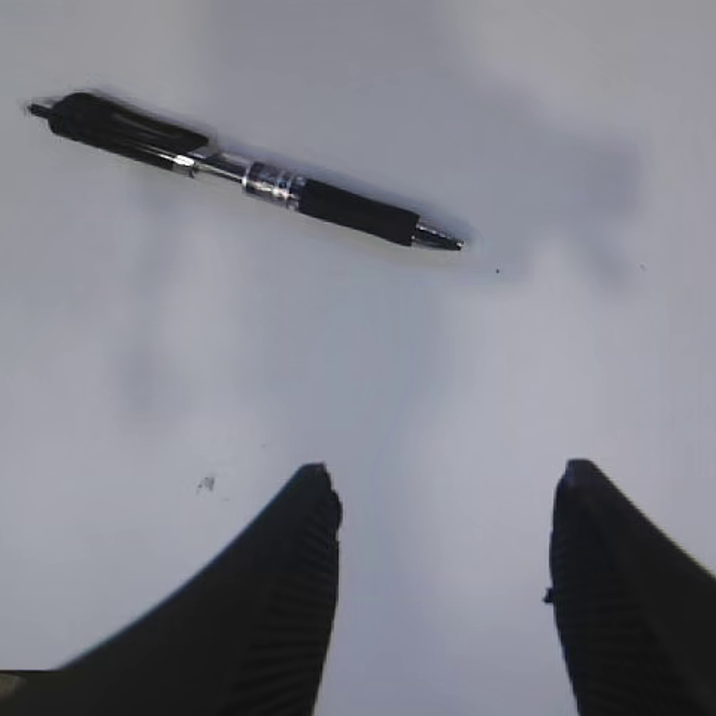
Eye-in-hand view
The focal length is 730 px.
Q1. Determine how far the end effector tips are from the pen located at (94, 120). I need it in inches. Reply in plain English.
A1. Measured at the fingertips, my distance to the pen located at (94, 120) is 7.4 in.

